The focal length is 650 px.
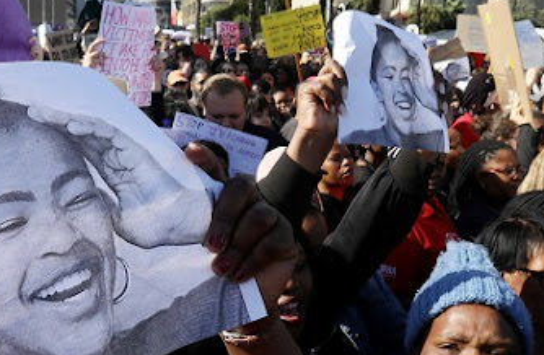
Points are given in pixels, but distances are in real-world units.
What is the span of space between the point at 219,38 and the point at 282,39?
9500mm

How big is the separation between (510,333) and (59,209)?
1.41m

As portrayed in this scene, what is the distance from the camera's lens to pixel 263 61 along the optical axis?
13.1 meters

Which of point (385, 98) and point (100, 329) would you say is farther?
point (385, 98)

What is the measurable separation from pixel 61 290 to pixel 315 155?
1040mm

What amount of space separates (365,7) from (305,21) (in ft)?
115

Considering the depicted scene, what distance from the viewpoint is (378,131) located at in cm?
273

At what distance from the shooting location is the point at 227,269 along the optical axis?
3.47 ft

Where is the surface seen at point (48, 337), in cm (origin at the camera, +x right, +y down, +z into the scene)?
(-31, 23, 89)

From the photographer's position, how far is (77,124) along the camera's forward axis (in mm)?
1004

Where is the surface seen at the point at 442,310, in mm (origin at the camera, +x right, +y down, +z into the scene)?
(488, 386, 1932)

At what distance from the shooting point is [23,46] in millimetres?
3068

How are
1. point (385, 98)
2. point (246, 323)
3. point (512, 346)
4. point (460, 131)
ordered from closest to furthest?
1. point (246, 323)
2. point (512, 346)
3. point (385, 98)
4. point (460, 131)

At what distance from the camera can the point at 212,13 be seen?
2527 inches

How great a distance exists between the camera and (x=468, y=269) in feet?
6.61

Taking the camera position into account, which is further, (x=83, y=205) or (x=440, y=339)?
(x=440, y=339)

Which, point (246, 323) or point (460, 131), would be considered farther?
point (460, 131)

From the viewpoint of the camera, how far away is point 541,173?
3.40 metres

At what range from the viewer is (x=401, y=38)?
3.01 m

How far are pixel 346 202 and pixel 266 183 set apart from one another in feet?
6.09

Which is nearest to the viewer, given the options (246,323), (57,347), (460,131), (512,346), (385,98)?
(57,347)

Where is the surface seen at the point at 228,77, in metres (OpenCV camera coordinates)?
(-0.29, -0.65, 4.27)

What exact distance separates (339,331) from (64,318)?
5.33ft
